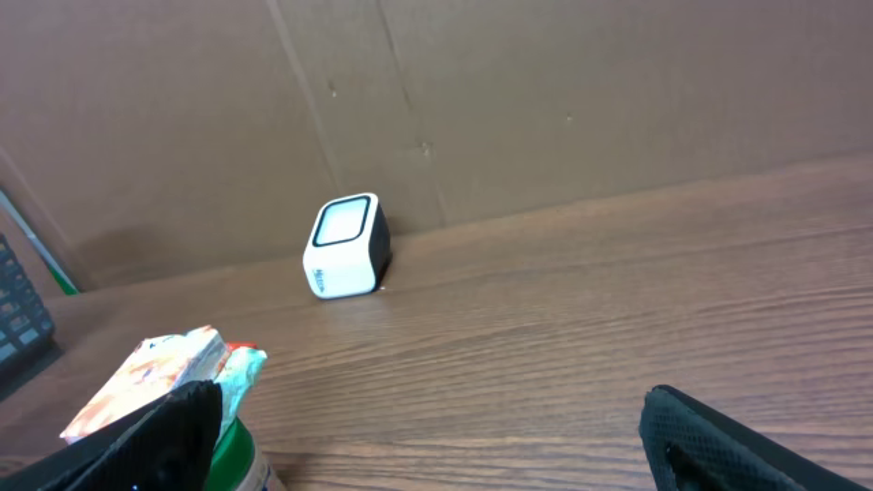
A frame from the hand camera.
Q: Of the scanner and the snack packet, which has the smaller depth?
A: the snack packet
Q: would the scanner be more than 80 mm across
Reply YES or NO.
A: YES
